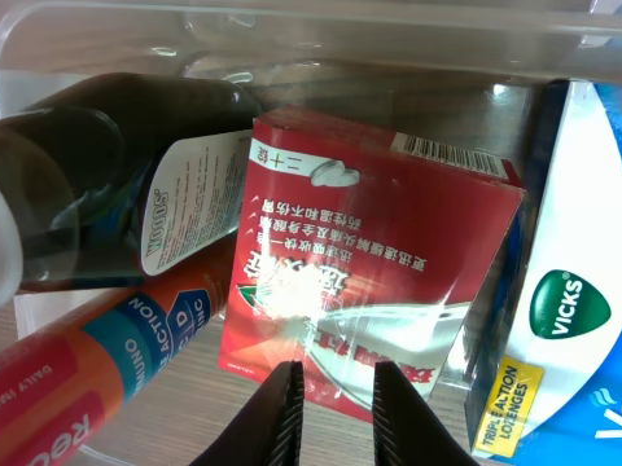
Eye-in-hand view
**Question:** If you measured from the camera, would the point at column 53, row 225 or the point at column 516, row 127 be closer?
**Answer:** The point at column 53, row 225

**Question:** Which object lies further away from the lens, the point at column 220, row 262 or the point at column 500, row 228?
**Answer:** The point at column 220, row 262

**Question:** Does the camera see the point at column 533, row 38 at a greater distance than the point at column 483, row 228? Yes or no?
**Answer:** Yes

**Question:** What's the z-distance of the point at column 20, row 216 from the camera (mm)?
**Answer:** 78 millimetres

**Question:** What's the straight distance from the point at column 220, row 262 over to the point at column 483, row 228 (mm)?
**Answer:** 86 millimetres

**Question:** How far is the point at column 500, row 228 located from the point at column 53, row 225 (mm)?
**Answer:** 95 millimetres

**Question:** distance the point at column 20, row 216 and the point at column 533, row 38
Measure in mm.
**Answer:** 138 millimetres

